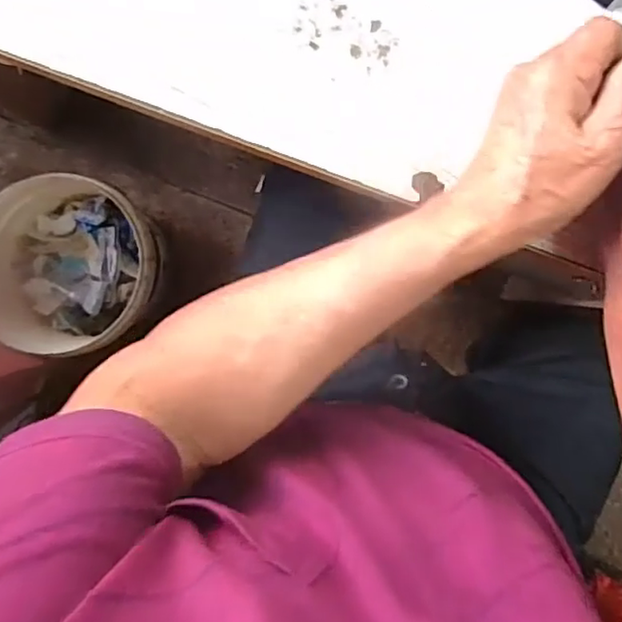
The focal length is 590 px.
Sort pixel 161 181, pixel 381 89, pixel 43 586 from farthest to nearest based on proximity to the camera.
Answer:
1. pixel 161 181
2. pixel 381 89
3. pixel 43 586

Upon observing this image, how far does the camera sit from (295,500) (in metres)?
0.334

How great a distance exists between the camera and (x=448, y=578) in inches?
11.74

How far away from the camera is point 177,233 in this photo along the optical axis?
110.8 cm

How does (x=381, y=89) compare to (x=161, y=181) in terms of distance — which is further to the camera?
(x=161, y=181)

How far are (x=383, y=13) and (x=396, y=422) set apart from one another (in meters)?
0.265

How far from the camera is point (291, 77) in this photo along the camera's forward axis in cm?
34.9

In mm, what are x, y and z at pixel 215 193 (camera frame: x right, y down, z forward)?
(-182, -232, 1121)

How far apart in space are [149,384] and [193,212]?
82.7 cm

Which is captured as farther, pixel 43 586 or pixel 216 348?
pixel 216 348

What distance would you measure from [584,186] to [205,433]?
0.235 metres

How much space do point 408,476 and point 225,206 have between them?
0.868 metres

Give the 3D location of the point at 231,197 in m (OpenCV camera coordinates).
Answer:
(-0.153, -0.228, 1.138)

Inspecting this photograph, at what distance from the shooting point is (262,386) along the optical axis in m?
0.324

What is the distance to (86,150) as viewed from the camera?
3.526 feet

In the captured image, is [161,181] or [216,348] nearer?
[216,348]

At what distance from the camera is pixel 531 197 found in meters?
0.270

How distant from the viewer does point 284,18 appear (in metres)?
0.344

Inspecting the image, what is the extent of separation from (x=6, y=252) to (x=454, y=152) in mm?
858

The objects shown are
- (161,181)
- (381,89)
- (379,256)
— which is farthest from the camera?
(161,181)

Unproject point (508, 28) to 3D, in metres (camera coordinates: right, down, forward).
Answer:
(0.121, -0.173, 0.337)

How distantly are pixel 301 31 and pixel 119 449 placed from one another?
255 mm

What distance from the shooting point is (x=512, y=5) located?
1.107 feet
